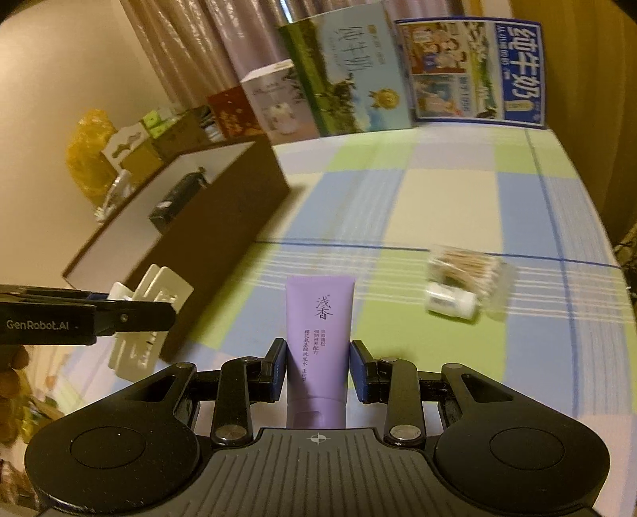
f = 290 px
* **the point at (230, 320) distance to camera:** 13.8 in.
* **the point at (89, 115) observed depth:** 44.1 in.
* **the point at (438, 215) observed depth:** 14.1 in.
